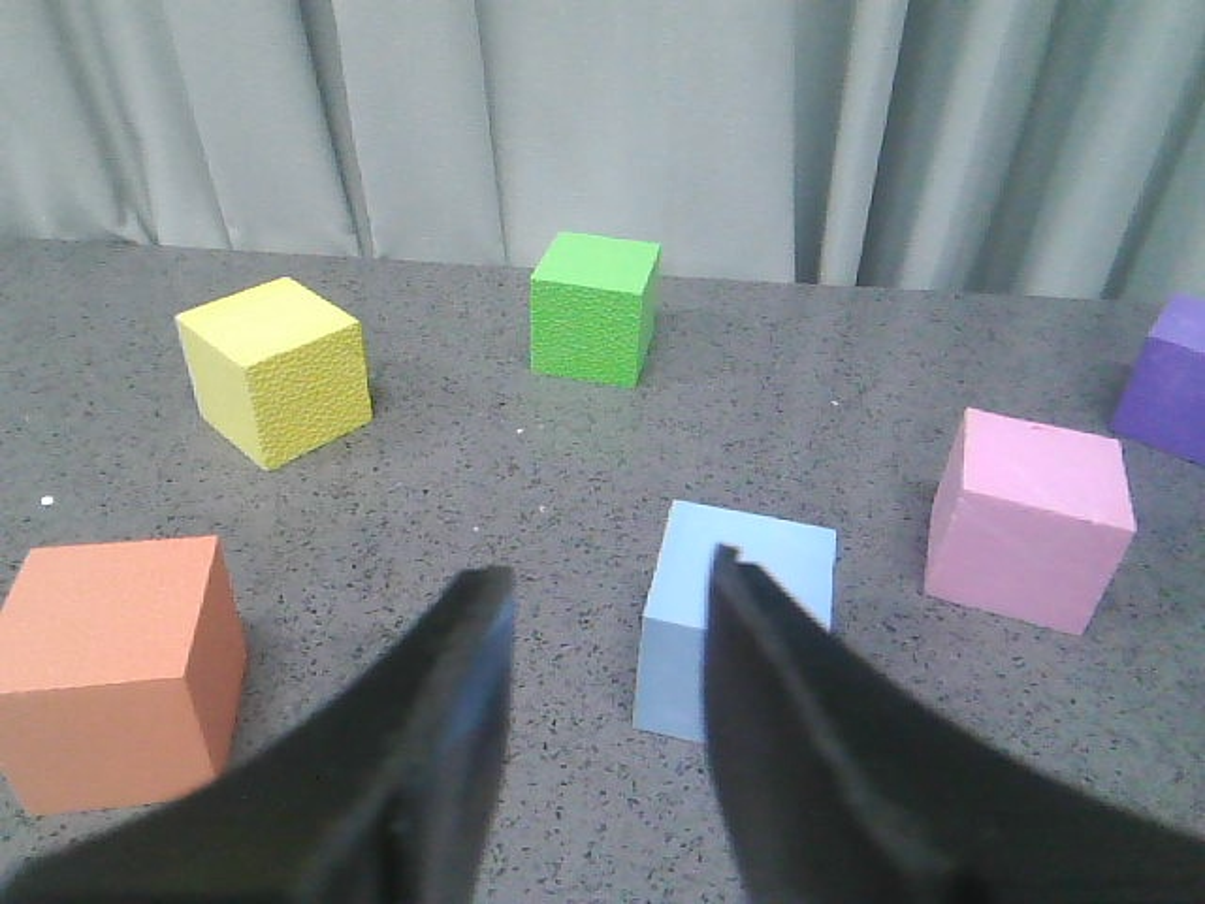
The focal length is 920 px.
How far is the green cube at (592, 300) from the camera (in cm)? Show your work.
Real size ~ 8.2 cm
Edges: (583, 379), (601, 237)
Apparent size = sqrt((601 - 583)**2 + (379 - 237)**2) = 143 px
Depth = focal length * real size / apparent size = 920 * 8.2 / 143 = 52.8 cm
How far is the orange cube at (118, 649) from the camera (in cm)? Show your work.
Real size ~ 8.5 cm
Edges: (111, 543), (129, 804)
Apparent size = sqrt((129 - 111)**2 + (804 - 543)**2) = 262 px
Depth = focal length * real size / apparent size = 920 * 8.5 / 262 = 29.8 cm
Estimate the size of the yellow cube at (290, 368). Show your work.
Real size ~ 9.0 cm
Edges: (196, 400), (364, 344)
Apparent size = sqrt((364 - 196)**2 + (400 - 344)**2) = 177 px
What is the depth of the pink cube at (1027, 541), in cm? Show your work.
Real size ~ 8.3 cm
Edges: (1009, 617), (1056, 427)
Apparent size = sqrt((1056 - 1009)**2 + (617 - 427)**2) = 196 px
Depth = focal length * real size / apparent size = 920 * 8.3 / 196 = 39.0 cm
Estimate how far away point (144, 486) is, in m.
0.432
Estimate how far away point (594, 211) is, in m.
0.612
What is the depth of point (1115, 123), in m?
0.565
